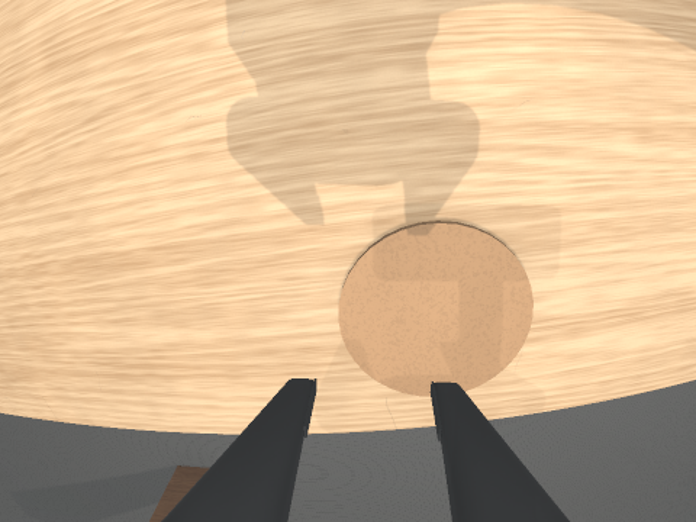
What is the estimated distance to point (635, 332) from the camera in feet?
0.64

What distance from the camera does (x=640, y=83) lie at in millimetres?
152

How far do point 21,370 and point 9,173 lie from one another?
14.7cm

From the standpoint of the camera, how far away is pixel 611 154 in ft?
0.54

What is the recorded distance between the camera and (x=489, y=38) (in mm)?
155

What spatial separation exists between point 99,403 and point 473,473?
262mm

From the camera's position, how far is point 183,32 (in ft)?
0.55

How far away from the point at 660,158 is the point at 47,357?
1.226 ft

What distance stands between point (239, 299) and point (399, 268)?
0.08 meters

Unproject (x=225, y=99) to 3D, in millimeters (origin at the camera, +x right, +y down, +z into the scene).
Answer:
(-53, -69, 176)

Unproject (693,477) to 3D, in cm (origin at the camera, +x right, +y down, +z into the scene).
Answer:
(128.2, 82.4, 114.1)

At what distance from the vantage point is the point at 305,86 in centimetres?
17.1

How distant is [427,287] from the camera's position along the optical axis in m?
0.19

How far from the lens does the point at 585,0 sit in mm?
143
